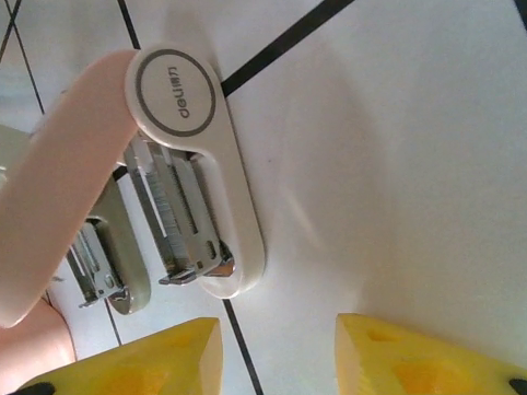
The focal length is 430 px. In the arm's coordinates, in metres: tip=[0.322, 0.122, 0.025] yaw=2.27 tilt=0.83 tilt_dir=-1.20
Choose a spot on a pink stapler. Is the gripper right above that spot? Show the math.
Pink stapler: at (150, 106)
Spot straight below the gripper: (320, 313)
Gap right in the image ~ -0.028 m
Gap up in the image ~ 0.050 m
Image right, in the arm's axes = (cos(yaw), sin(yaw)) = (cos(2.27), sin(2.27)) = (-0.644, 0.765)
Image up, in the arm's axes = (-sin(yaw), cos(yaw)) = (-0.765, -0.644)
Move = gap right * image right + gap up * image up = -0.028 * (-0.644, 0.765) + 0.050 * (-0.765, -0.644) = (-0.020, -0.054) m
New position = tip + move = (0.322, 0.122) + (-0.020, -0.054) = (0.302, 0.068) m
Distance to move = sqrt((-0.020)**2 + (-0.054)**2) = 0.058 m
Lined up (within 0.02 m)? 0.058 >= 0.02, so no
